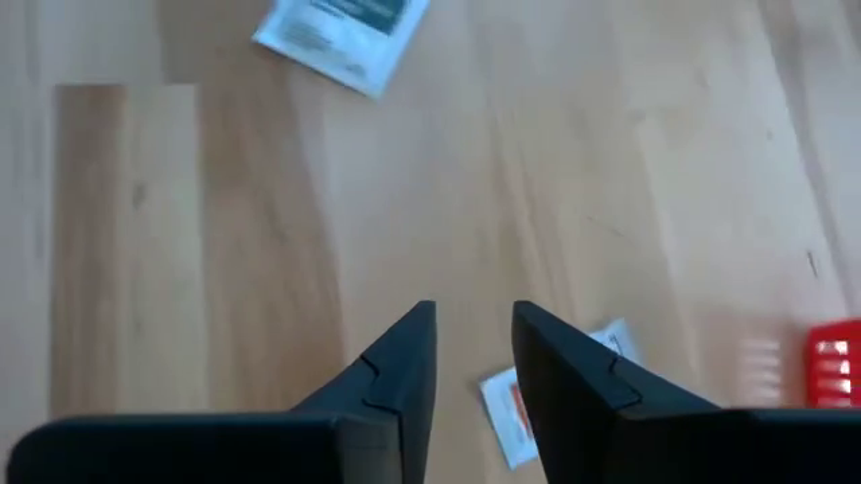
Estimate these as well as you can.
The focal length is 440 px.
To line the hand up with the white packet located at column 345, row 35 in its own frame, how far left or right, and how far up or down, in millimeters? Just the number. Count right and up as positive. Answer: -48, 73
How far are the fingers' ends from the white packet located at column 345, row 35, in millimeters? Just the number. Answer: 130
